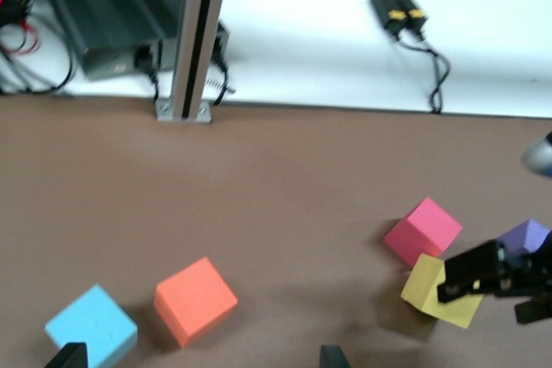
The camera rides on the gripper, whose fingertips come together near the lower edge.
From fingertips to the orange block seen at 192,301, what's the distance? I need it in centimeters.
=> Roughly 23.3 centimetres
What move do the gripper fingers need, in their own frame, to reach the pink block seen at 426,231? I need it in centimeters.
=> Right by 26.4 centimetres; up by 1.2 centimetres; forward by 34.5 centimetres
What depth would a depth sensor at the camera report for the light blue block seen at 94,319? I need it in centimeters.
=> Roughly 36.5 centimetres
Tell me if the light blue block seen at 94,319 is further right than the fingers. (Y/N)
=> N
